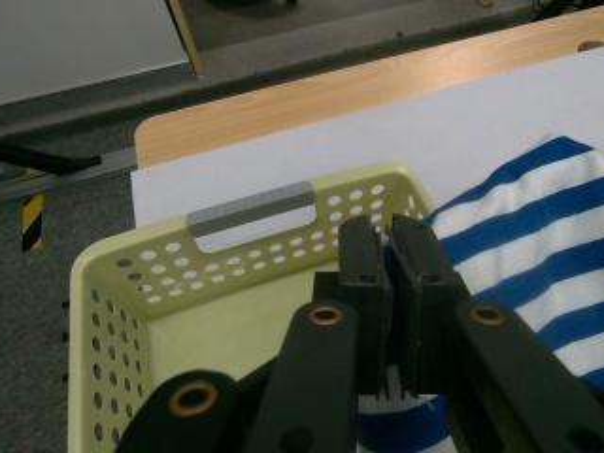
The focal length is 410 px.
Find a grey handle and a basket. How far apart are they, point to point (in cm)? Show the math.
Grey handle: pixel (291, 197), depth ≈ 25.5 cm
Basket: pixel (182, 308), depth ≈ 29.8 cm
Difference in the image plane ≈ 11.5 cm
Depth difference = 29.8 − 25.5 = 4.3 cm
Straight-line distance = √(difference in the image plane² + depth difference²) = √(11.5² + 4.3²) = 12.3 cm
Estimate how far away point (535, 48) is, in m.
0.50
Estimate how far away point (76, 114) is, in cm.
126.4
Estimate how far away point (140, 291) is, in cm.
27.1
